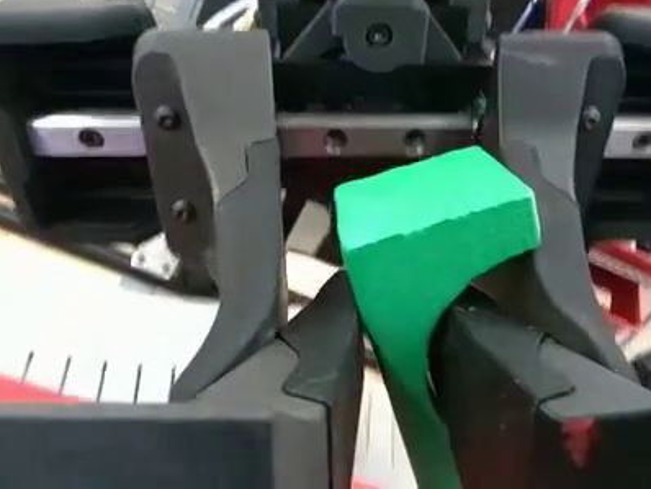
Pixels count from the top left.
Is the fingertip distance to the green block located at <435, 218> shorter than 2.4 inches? Yes.
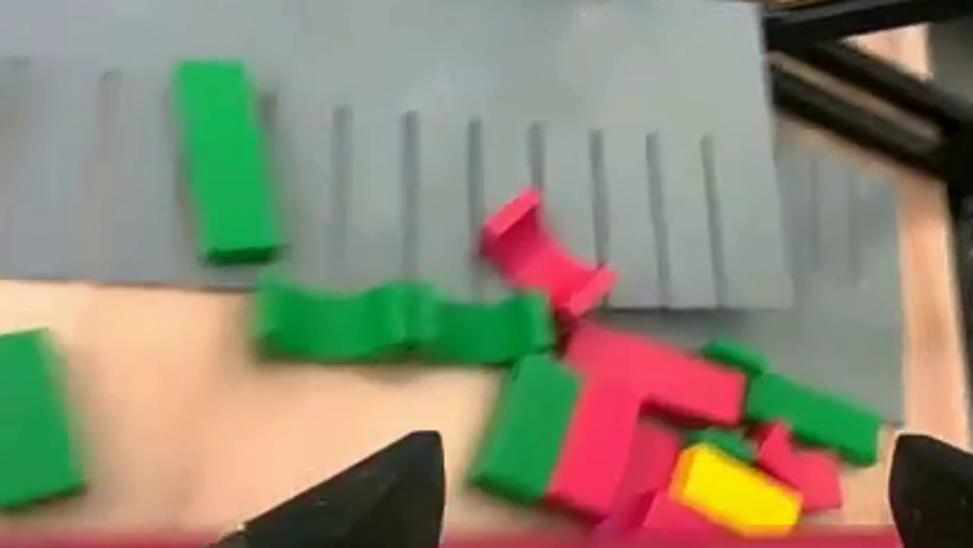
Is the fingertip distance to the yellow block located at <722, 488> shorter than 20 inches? Yes.
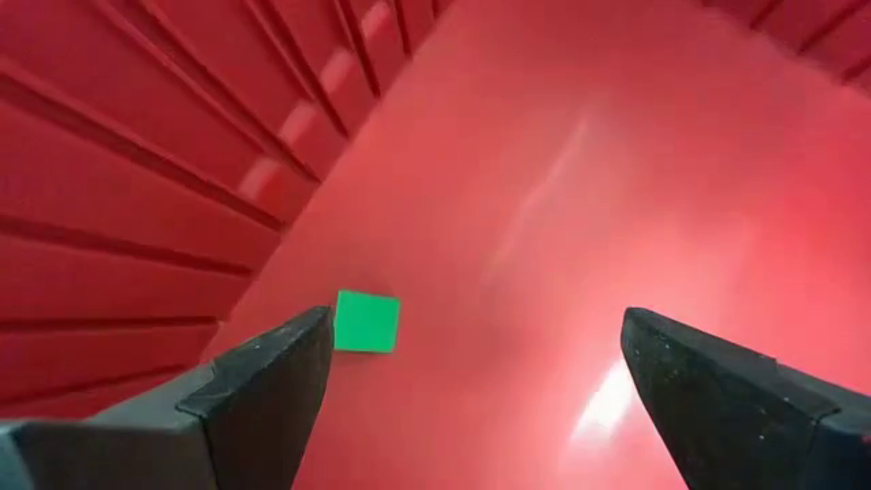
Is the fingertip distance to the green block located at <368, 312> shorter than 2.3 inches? No.
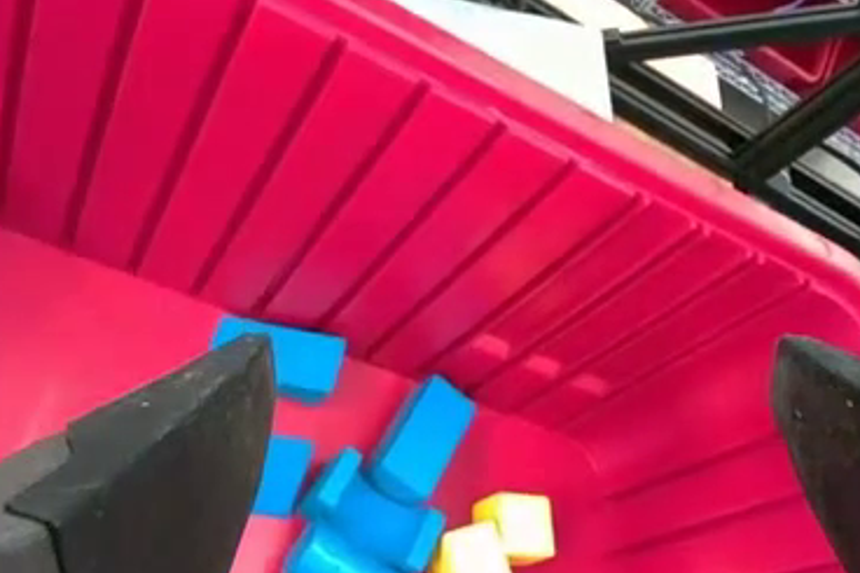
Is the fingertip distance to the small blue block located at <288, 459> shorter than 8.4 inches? No.
